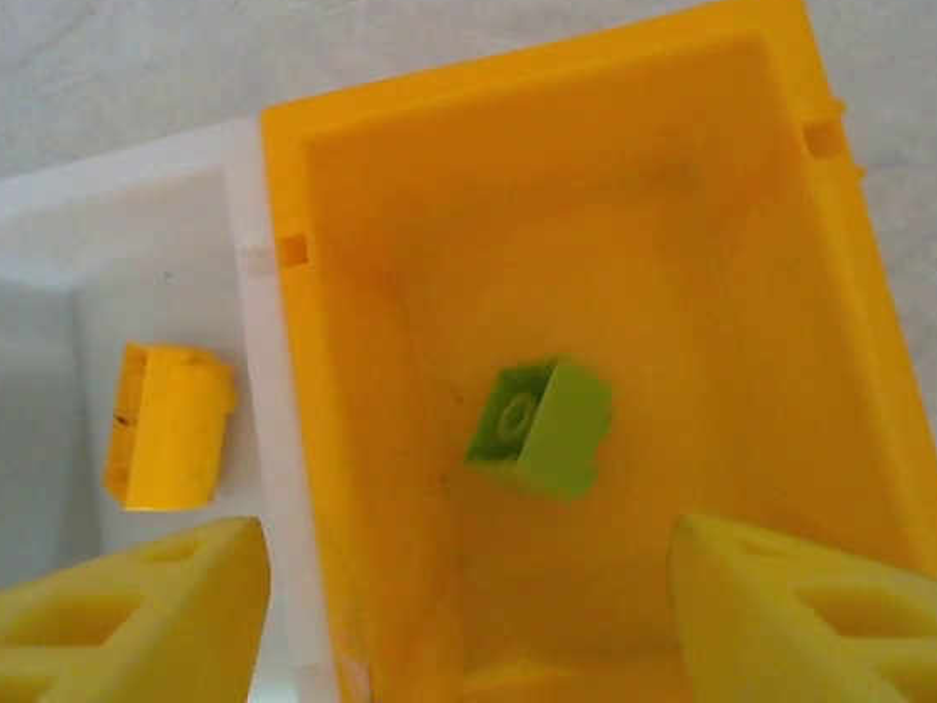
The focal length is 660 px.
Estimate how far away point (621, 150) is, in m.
0.180
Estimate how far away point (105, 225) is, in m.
0.185
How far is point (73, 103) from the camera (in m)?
0.253
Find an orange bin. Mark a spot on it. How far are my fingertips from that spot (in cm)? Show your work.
Where the fingertips would meet: at (466, 550), depth ≈ 9.3 cm
Orange bin: at (629, 201), depth ≈ 20.7 cm
Forward = object depth - fingertip depth = 20.7 - 9.3 = 11.4 cm
Right of the fingertips ≈ 5.3 cm
Down from the fingertips ≈ -6.6 cm
Total distance = sqrt(forward^2 + right^2 + down^2) = sqrt(11.4^2 + 5.3^2 + (-6.6)^2) = 14.2 cm
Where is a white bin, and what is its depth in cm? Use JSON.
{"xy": [56, 265], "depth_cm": 20.7}
